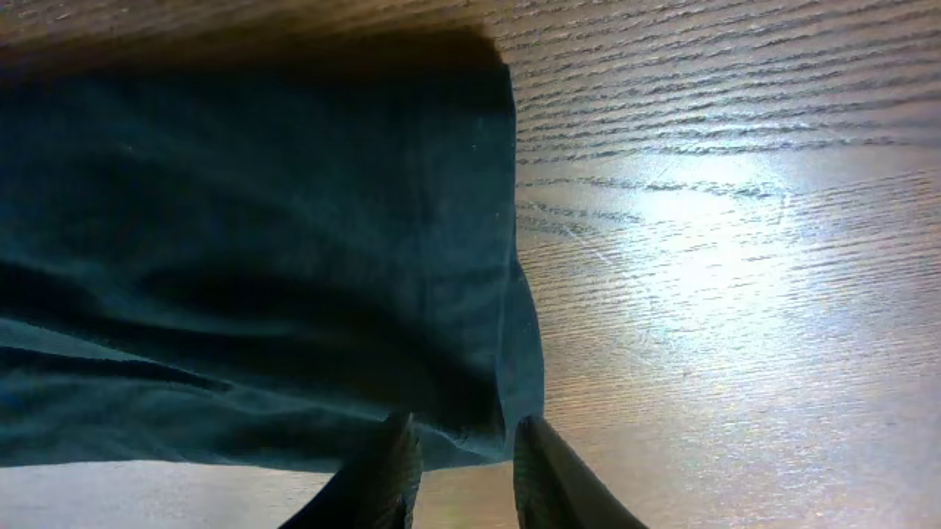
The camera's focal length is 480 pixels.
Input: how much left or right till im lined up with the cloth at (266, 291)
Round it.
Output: 6 cm to the left or so.
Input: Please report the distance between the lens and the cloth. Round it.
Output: 15 cm or so.
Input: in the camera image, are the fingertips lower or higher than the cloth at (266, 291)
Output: In the camera image, the fingertips appear lower than the cloth at (266, 291).
